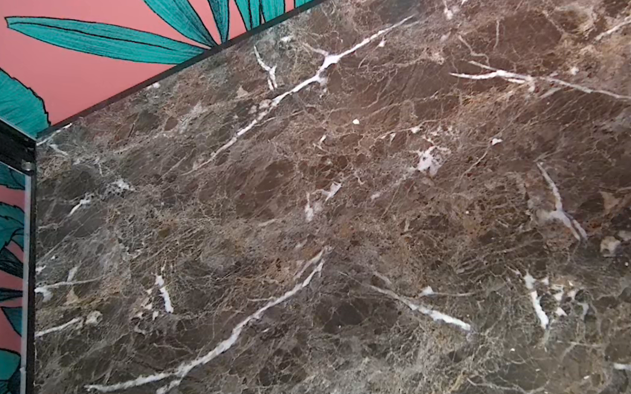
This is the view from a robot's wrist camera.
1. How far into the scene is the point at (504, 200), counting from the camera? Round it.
13in
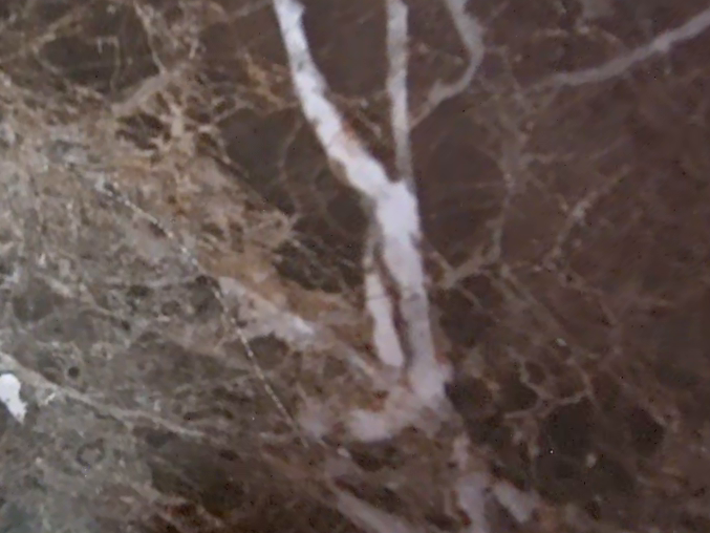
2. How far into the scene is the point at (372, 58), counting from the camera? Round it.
5in
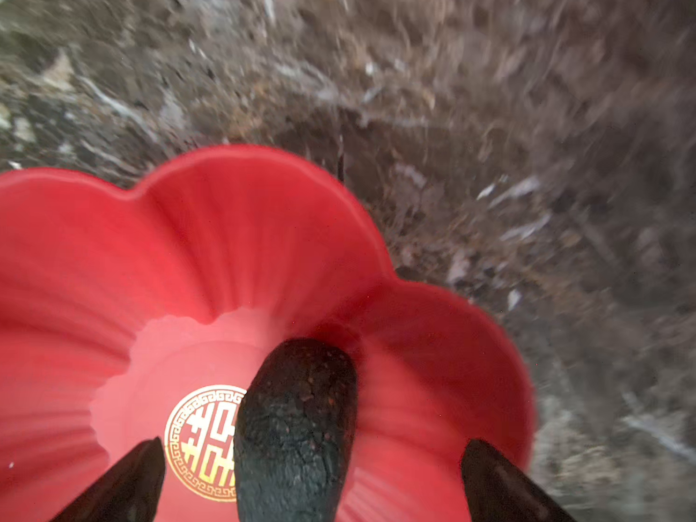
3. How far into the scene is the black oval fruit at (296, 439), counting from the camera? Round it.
4in
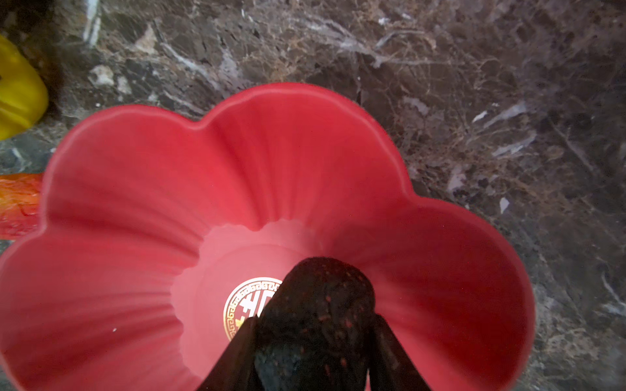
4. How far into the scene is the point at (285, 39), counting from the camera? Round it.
5in
